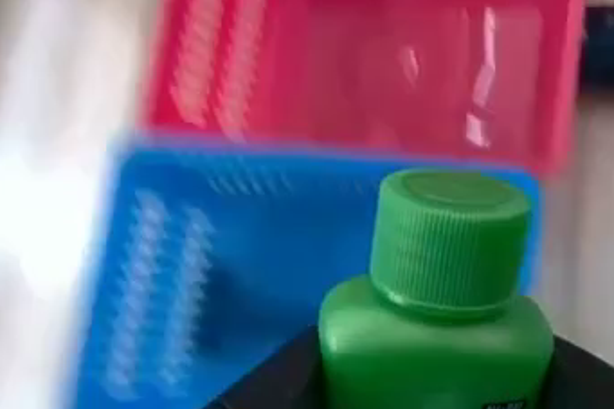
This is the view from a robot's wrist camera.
**Question:** Is the strip of image to the left of the bright green mini bottle at pixel 429,372 narrower than the strip to its right?
Options: yes | no
**Answer:** no

**Question:** Which side should I shove the bright green mini bottle at pixel 429,372 from, right or left, so it slides out of the frame across the more distant side edge?
Options: left | right
**Answer:** right

